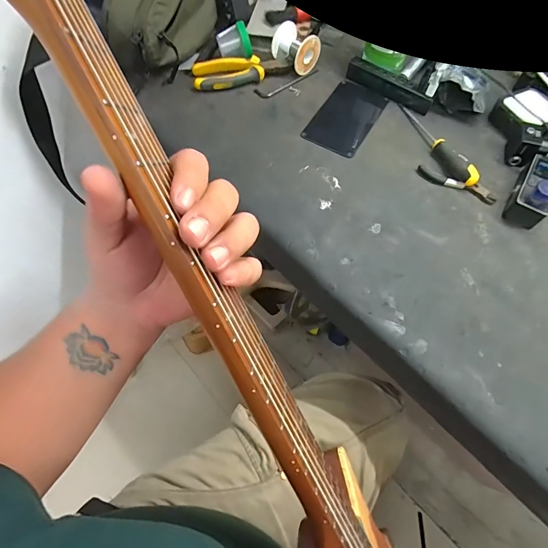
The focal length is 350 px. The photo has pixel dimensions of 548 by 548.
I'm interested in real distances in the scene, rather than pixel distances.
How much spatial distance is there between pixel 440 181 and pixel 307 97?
0.770 ft

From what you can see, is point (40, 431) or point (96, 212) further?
point (40, 431)

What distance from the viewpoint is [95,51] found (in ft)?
0.60

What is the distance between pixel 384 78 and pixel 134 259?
1.599ft

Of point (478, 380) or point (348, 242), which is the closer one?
point (478, 380)

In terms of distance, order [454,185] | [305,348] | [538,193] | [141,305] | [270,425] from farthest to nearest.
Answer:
[305,348]
[454,185]
[538,193]
[141,305]
[270,425]

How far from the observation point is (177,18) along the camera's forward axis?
19.68 inches

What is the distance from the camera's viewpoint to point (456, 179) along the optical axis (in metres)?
0.45

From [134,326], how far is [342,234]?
0.861ft

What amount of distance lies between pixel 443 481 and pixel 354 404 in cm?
73.8

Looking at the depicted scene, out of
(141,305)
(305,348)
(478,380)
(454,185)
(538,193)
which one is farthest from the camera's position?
(305,348)

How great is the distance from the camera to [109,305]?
0.833 ft

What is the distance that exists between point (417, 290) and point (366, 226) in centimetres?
9.8

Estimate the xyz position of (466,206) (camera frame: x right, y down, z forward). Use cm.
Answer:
(24.8, -8.7, 44.7)

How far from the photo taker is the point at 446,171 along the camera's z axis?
0.47 m

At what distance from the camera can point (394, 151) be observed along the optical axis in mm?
486

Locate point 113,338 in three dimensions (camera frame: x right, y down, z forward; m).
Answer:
(-0.124, 0.050, 0.268)

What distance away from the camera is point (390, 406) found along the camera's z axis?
0.47 metres

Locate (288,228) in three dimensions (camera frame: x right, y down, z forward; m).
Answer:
(0.017, -0.056, 0.423)

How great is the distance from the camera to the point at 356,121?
21.00 inches

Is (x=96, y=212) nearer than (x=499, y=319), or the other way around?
(x=96, y=212)

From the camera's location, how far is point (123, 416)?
1112 mm

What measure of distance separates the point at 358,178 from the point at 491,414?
12.22 inches
